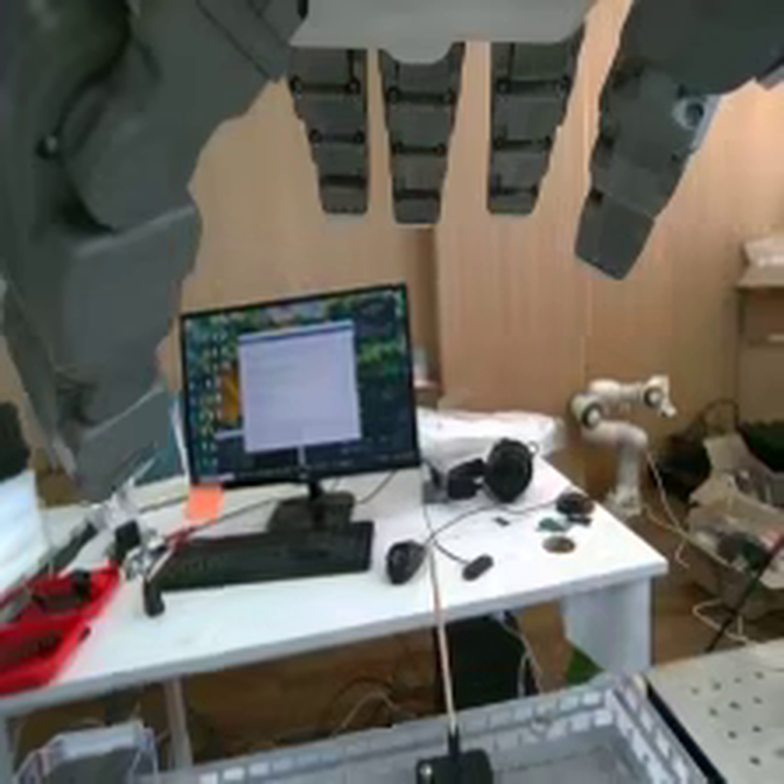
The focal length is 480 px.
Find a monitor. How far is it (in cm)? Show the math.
Location: (309, 390)
Opposite edges: (188, 416), (415, 400)
Size in the image = √((415 - 188)² + (416 - 400)²) = 228 px
Real size ≈ 53.9 cm
Distance = focal length × real size / size in the image = 480 × 53.9 / 228 = 113.5 cm
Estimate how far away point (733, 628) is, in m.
1.92
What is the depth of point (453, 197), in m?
2.60
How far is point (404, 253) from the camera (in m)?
2.78
